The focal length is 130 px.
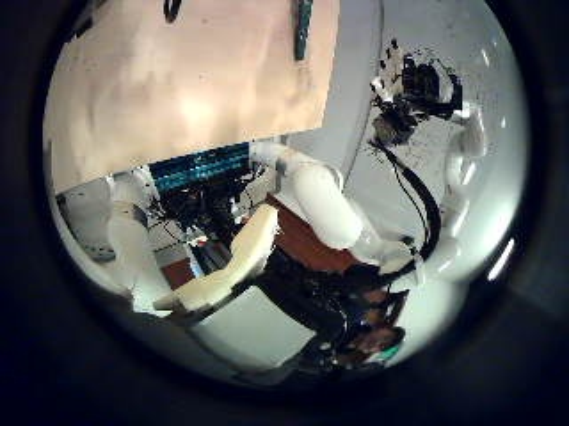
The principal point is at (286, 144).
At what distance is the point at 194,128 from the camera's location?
10.93 inches

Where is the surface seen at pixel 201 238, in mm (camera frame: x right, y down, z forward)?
(-352, 396, 423)

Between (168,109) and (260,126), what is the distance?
27.0cm

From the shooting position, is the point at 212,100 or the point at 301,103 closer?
the point at 212,100

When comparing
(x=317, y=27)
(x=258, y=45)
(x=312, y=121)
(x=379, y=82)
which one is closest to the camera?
(x=379, y=82)

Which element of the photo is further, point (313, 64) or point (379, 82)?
point (313, 64)

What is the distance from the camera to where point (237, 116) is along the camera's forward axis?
355 millimetres

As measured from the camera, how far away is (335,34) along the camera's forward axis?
55.3cm

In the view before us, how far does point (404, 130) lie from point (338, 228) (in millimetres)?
221

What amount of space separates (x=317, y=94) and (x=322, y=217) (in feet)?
1.775

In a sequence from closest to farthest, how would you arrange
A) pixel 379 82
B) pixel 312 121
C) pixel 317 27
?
pixel 379 82 → pixel 317 27 → pixel 312 121

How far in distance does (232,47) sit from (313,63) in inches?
14.48

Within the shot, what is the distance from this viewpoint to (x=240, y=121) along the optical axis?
369 mm

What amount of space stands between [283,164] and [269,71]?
0.284 meters

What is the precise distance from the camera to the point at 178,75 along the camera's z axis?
0.208m

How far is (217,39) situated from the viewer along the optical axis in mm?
234

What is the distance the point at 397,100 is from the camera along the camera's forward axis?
0.658 feet

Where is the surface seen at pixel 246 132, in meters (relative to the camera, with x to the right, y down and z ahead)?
(-0.121, -0.035, 0.397)

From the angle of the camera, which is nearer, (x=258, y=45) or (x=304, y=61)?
(x=258, y=45)

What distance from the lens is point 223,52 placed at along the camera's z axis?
25.7 cm

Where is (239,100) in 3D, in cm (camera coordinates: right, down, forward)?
(-12.7, -11.7, 34.1)

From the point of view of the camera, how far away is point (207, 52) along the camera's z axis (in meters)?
0.231

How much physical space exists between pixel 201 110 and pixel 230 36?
19.3cm
